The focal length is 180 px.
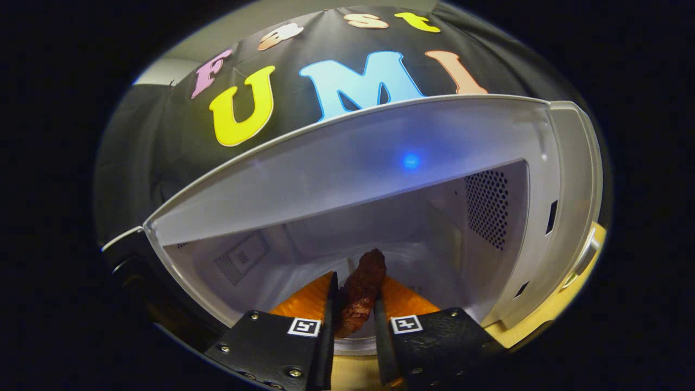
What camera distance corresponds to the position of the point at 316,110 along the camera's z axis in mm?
434

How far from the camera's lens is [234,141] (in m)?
0.458

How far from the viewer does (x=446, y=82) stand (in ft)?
1.205

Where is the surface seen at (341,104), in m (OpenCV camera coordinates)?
(-0.031, -0.314, 0.425)

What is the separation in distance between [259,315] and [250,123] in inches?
23.46

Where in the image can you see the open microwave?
[347, 157]

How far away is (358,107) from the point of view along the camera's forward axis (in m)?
0.425

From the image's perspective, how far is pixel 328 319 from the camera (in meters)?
0.070

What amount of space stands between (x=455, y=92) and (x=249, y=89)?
2.237ft

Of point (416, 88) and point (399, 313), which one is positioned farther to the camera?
point (416, 88)

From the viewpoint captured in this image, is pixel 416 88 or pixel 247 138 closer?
pixel 416 88

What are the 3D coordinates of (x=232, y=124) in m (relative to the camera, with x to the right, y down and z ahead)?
(-0.412, -0.305, 0.445)

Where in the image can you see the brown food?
(362, 290)

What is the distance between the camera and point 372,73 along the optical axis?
1.274ft

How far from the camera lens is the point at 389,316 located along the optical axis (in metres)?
0.071

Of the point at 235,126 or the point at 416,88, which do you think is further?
the point at 235,126

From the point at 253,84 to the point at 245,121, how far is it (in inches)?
6.88

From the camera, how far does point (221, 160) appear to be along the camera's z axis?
0.462 meters

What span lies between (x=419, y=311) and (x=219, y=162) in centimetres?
66.2
